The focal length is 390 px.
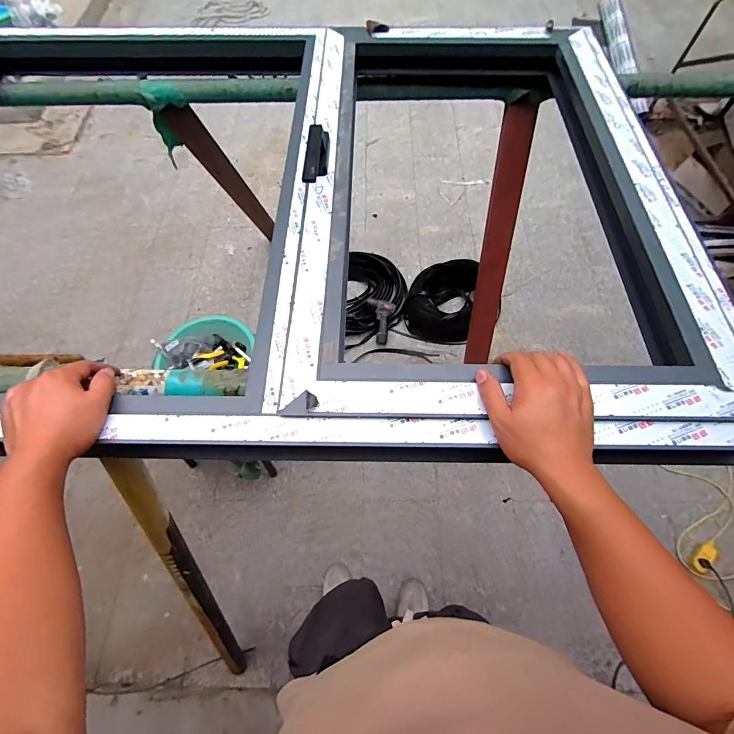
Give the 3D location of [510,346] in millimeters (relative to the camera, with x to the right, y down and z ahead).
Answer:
(677, -98, 1838)

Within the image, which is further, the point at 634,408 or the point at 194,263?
the point at 194,263

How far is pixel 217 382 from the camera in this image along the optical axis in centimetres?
57.4

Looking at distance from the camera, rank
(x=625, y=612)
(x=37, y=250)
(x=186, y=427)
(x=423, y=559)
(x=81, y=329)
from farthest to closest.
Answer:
(x=37, y=250) > (x=81, y=329) > (x=423, y=559) > (x=186, y=427) > (x=625, y=612)

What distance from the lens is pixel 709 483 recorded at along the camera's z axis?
1595 mm

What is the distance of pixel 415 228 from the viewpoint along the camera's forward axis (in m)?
2.129

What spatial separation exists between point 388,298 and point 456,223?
641mm

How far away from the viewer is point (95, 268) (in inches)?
79.61

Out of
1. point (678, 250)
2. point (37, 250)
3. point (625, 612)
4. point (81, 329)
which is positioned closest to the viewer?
point (625, 612)

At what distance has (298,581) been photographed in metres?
1.433

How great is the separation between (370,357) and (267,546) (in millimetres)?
884

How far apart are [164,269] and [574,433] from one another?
214.2 centimetres

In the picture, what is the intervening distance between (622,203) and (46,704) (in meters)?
0.881

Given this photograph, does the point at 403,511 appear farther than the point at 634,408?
Yes

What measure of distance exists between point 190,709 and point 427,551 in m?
0.911

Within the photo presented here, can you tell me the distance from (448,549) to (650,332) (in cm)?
116.1

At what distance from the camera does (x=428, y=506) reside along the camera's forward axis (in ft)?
4.987

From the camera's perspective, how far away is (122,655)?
1.318 metres

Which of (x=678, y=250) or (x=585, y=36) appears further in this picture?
(x=585, y=36)

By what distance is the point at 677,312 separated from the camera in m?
0.525

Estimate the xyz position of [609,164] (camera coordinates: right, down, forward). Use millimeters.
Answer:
(421, -352, 676)

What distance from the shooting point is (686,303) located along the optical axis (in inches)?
20.90

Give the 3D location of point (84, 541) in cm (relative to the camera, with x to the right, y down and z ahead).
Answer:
(-102.9, 63.5, 141.7)
